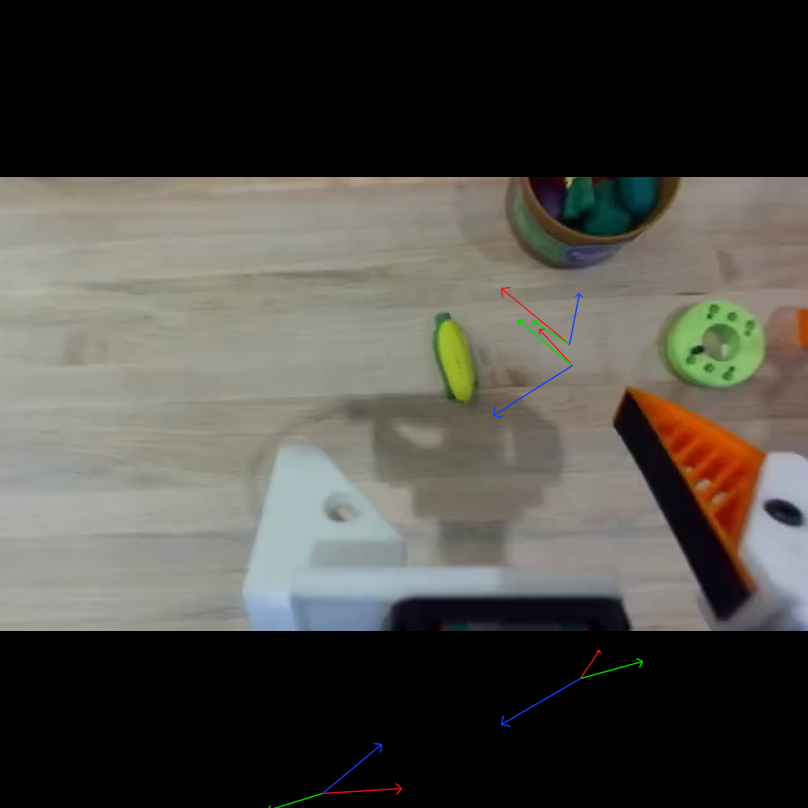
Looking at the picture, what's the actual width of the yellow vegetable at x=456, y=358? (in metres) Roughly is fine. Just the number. 0.04
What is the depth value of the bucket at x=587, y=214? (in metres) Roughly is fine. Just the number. 0.45
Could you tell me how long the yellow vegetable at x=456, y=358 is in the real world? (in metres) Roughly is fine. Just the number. 0.10
